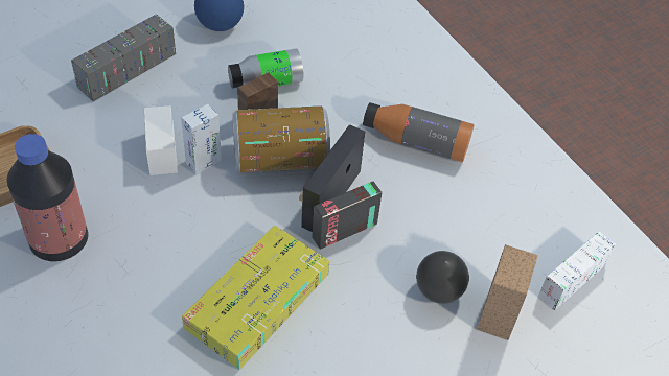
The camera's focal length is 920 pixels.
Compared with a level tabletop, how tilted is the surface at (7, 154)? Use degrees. 0
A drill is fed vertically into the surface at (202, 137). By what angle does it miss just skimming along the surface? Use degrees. 0
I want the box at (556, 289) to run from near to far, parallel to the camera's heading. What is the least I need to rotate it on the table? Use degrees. 44
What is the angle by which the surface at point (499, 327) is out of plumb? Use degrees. 0
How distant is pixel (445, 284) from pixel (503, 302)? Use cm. 6
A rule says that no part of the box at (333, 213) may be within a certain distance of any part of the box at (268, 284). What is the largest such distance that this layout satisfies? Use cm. 2
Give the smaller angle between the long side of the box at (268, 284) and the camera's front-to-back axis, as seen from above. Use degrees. 33
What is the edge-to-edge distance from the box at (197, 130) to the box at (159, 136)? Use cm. 1
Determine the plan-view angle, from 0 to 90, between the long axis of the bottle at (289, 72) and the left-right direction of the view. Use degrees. 17
